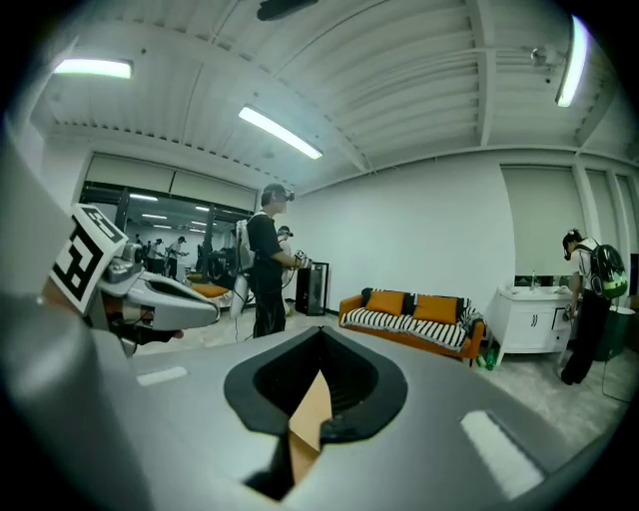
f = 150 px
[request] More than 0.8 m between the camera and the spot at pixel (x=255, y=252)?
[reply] Yes.
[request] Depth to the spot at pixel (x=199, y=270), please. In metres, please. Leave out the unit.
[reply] 2.51
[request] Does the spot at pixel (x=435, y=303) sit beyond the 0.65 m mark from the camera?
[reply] Yes.
